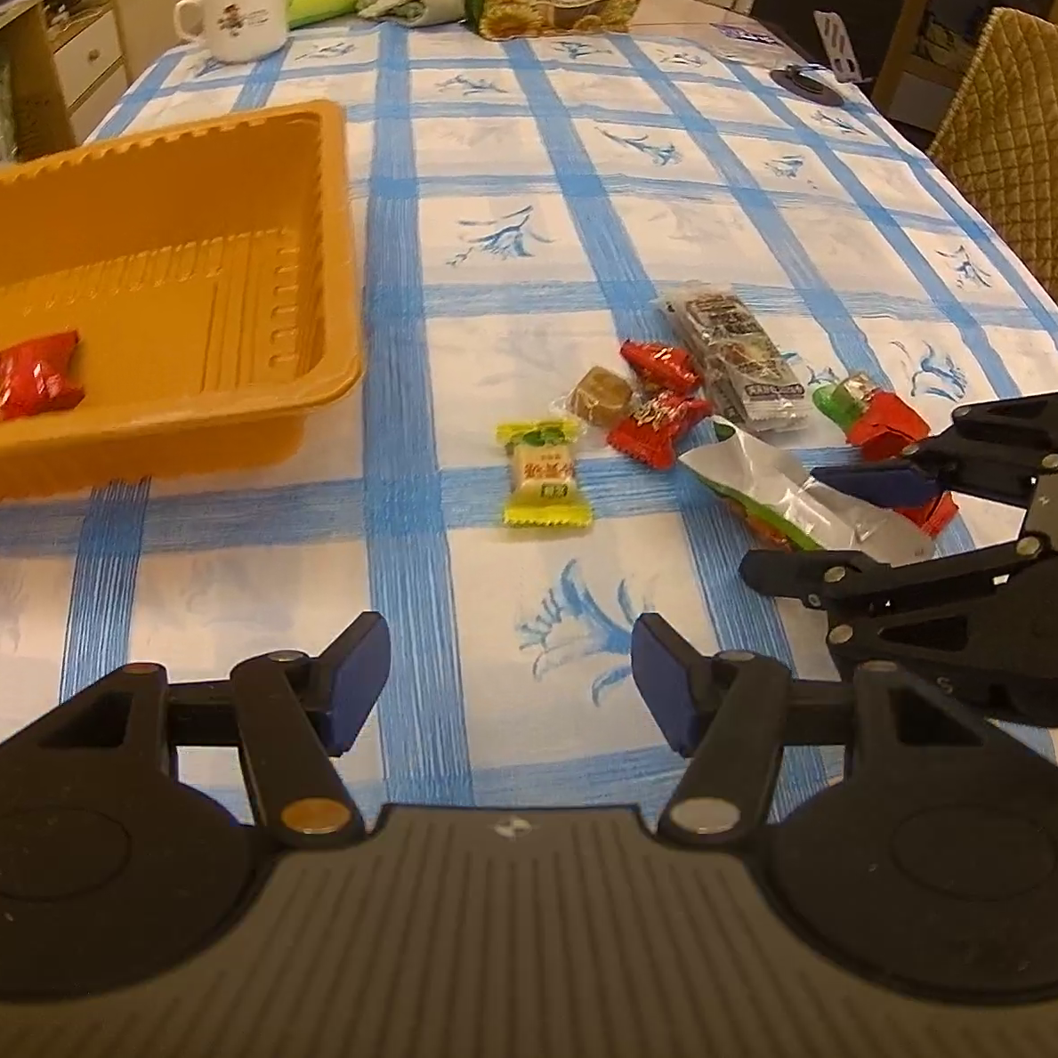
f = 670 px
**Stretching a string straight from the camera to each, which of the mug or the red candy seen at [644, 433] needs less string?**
the red candy

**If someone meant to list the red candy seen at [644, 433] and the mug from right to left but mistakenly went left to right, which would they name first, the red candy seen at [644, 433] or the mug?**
the mug

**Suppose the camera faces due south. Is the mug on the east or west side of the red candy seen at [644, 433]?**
east

